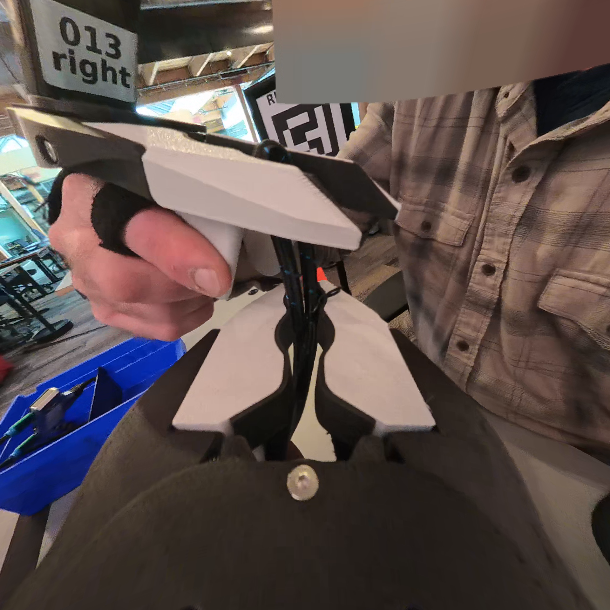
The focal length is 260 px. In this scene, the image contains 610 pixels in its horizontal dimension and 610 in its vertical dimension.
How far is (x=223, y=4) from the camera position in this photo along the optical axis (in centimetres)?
341.5

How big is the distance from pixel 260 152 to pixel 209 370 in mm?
70

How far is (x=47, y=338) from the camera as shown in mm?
2933

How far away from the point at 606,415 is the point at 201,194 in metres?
0.374

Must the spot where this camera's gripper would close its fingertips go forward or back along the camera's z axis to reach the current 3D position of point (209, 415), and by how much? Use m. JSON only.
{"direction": "back", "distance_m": 0.078}

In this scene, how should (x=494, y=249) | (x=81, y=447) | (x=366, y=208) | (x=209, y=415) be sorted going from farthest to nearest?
(x=81, y=447), (x=494, y=249), (x=366, y=208), (x=209, y=415)

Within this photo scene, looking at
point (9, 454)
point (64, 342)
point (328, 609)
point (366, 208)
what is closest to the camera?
point (328, 609)

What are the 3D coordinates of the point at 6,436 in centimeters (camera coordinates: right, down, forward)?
(-41.3, 18.3, 35.5)

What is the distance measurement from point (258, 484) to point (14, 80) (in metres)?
4.627

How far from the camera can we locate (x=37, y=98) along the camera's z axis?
0.102 meters

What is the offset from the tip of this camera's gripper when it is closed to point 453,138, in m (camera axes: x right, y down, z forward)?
(0.157, -0.165, 0.128)

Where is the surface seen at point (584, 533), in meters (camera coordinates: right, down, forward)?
(0.246, 0.201, 0.225)

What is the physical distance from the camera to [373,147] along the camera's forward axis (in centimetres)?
33.5

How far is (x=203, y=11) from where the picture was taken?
3317 millimetres

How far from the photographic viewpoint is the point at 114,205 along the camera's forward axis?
0.090m

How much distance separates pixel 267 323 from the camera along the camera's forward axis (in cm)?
9.6

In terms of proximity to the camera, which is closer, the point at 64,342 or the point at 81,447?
the point at 81,447

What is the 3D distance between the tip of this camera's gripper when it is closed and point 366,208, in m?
0.061

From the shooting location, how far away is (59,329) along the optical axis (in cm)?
298.0

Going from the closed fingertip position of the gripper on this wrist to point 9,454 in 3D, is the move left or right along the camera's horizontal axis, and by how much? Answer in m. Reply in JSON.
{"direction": "left", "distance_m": 0.469}

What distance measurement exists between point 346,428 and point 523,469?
13.08 inches

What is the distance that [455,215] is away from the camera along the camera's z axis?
28.7cm

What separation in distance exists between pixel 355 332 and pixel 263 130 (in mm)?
740

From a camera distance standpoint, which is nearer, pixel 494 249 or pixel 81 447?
pixel 494 249

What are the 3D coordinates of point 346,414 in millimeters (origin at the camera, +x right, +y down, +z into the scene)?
(11, 28, 66)

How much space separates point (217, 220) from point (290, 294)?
4.1 cm

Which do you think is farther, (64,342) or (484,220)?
(64,342)
